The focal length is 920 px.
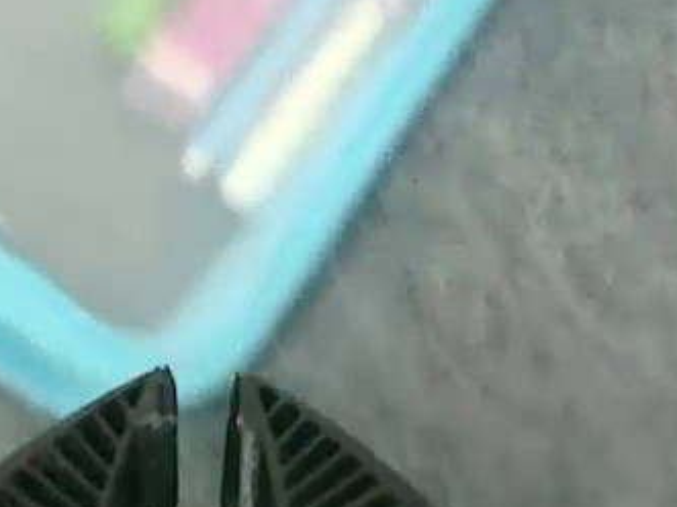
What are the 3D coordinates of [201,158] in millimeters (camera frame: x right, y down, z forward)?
(-29, -20, 195)

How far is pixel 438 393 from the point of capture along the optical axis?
0.642 feet

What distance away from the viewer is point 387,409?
19.0 centimetres

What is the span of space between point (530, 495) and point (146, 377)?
100mm

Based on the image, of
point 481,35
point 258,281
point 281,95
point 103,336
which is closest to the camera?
point 103,336

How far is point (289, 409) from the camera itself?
12.3cm

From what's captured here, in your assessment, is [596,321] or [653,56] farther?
[653,56]

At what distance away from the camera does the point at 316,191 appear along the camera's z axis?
20.1 centimetres

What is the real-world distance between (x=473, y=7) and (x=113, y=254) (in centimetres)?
11.7

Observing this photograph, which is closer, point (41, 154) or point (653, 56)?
point (41, 154)

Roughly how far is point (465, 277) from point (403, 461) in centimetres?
4.5

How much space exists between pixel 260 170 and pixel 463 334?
57 millimetres

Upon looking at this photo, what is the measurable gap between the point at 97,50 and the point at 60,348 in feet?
0.231

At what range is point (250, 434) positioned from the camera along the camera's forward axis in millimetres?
119

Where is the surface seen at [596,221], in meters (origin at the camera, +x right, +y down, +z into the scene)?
(0.062, -0.008, 0.228)

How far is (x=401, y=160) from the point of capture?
8.44 inches

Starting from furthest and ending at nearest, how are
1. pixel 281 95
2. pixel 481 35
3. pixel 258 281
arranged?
pixel 481 35
pixel 281 95
pixel 258 281

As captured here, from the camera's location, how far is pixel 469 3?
0.783ft

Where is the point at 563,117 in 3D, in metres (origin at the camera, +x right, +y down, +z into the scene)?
(0.056, -0.034, 0.237)

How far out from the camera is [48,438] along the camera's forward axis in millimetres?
108

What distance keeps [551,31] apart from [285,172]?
92 mm

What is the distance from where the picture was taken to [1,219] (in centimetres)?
17.3
